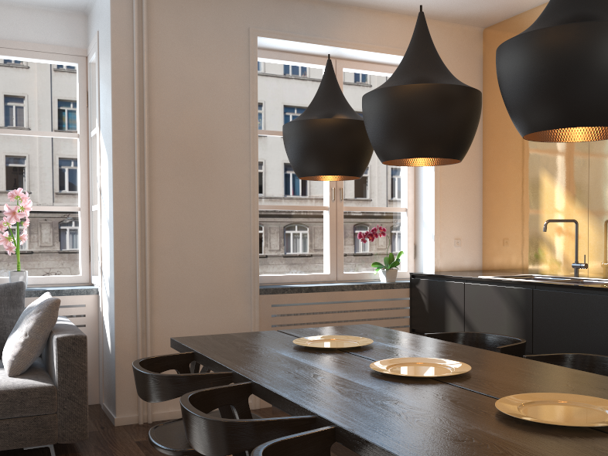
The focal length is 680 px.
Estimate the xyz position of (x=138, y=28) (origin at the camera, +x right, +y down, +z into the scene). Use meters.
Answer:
(-1.01, -1.22, 4.29)

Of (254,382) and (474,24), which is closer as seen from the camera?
(254,382)

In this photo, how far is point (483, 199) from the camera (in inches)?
212

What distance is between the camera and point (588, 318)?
356cm

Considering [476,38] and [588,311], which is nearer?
[588,311]

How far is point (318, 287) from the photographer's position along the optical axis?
478 centimetres

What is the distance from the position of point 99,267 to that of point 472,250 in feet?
9.19

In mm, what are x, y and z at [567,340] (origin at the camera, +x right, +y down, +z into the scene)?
(1443, 616, 3684)

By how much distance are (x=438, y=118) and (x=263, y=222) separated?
5019 cm

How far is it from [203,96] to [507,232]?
2454 millimetres

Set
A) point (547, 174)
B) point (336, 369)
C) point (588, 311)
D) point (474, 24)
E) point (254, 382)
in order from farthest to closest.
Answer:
1. point (474, 24)
2. point (547, 174)
3. point (588, 311)
4. point (336, 369)
5. point (254, 382)

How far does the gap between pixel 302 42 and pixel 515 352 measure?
106 inches

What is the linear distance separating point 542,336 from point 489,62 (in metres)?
2.43

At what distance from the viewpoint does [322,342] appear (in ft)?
10.00

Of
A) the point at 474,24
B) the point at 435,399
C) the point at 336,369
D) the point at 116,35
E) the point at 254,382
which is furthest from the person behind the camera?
the point at 474,24

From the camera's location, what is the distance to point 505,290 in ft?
13.6

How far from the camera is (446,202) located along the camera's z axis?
17.2 ft

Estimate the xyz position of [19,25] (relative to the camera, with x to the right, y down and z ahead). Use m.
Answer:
(-1.98, -1.41, 4.89)

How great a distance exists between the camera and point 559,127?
164cm

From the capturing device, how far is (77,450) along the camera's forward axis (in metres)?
3.70

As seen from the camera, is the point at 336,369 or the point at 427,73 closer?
the point at 427,73

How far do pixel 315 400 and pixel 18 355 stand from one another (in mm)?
2271

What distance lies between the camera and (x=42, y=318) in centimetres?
367
